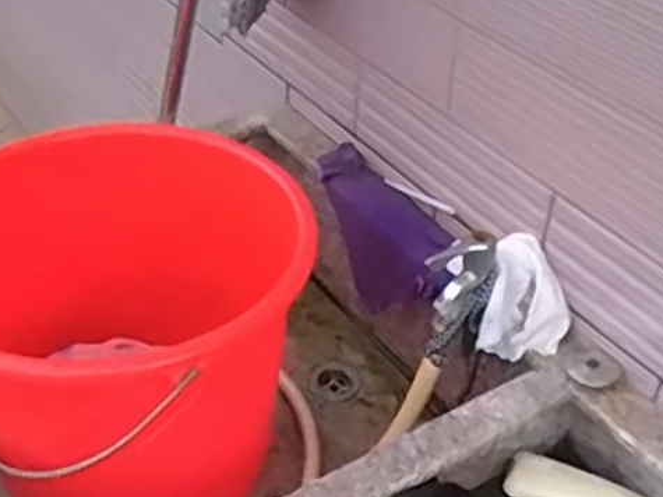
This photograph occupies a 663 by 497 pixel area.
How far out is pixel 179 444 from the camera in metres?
0.782

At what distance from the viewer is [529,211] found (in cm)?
81.5

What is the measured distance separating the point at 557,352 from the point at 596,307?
2.20 inches

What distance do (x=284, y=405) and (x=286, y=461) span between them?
0.060m

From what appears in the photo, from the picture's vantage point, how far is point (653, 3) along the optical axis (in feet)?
2.036

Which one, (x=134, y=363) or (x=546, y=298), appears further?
(x=546, y=298)

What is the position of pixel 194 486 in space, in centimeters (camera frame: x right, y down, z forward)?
(-12.4, 21.6, 81.5)

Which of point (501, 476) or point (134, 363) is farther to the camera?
point (501, 476)

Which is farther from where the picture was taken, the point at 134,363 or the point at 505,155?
the point at 505,155

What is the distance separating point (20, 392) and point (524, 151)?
1.534 ft

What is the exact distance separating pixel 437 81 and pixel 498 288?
0.219 m

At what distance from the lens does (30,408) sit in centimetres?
66.5

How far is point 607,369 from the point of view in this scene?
0.765 m

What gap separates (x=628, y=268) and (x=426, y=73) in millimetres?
285

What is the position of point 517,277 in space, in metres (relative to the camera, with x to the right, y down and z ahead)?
(0.166, 0.025, 0.795)

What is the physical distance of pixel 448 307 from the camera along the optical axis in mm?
769

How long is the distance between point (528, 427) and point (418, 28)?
393mm

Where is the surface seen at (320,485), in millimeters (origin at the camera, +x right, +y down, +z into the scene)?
(-8, 179, 678)

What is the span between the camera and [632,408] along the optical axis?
74.5cm

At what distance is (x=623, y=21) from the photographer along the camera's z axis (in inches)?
25.67

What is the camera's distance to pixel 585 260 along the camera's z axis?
0.773 meters
